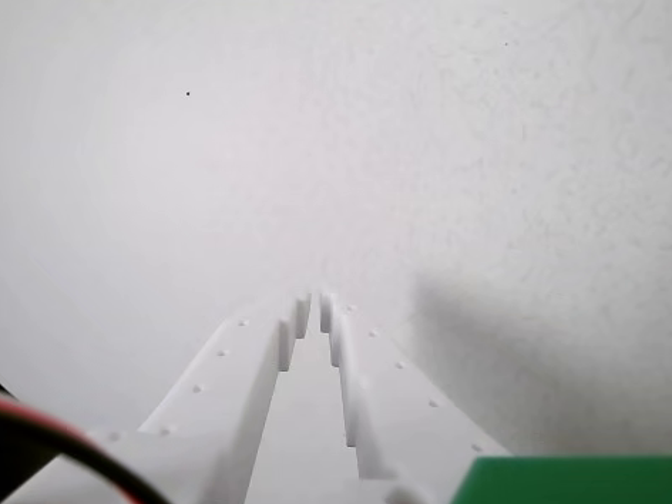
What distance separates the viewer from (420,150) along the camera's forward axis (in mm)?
133

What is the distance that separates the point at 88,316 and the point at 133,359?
46 mm

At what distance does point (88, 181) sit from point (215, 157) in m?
0.101

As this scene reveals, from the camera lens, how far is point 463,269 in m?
0.139

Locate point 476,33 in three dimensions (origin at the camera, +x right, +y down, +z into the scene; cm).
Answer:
(3.2, -5.0, 11.4)

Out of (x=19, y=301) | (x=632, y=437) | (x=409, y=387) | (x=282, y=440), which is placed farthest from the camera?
(x=19, y=301)

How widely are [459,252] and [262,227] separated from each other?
7.4 centimetres

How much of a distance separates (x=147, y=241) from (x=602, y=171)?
0.190 metres

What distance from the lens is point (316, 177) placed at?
0.515 feet

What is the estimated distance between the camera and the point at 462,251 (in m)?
0.137

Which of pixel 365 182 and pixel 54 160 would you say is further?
pixel 54 160

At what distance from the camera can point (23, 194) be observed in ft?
0.968

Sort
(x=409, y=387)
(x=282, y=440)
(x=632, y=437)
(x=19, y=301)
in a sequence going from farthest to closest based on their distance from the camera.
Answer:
(x=19, y=301) → (x=282, y=440) → (x=632, y=437) → (x=409, y=387)

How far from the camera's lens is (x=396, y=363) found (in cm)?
10.3

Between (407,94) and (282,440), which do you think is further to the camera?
(282,440)

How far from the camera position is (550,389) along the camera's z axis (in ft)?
0.449

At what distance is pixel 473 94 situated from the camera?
12.0 centimetres

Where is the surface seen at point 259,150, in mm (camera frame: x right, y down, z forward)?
(-26, -35, 167)

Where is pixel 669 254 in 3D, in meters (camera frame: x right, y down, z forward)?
(0.069, 0.000, 0.110)

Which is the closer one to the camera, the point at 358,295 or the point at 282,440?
the point at 358,295

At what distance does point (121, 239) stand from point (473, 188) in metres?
0.184

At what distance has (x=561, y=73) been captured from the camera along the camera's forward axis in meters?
0.108

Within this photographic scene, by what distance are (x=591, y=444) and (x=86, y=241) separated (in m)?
0.250
